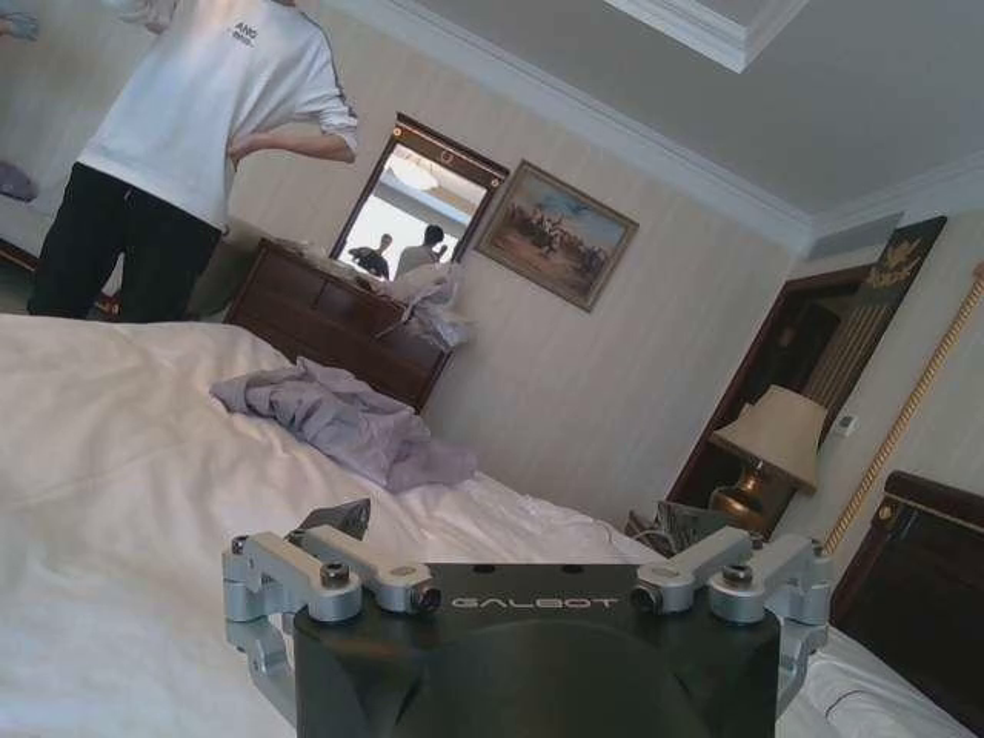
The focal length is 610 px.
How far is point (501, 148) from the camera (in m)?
3.580
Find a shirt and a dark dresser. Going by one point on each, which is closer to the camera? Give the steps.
Shirt: at (231, 69), depth ≈ 147.9 cm
Dark dresser: at (315, 315), depth ≈ 316.1 cm
Compare the depths: 147.9 < 316.1
Answer: shirt
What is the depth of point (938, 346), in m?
2.087
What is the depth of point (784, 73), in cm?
247.0
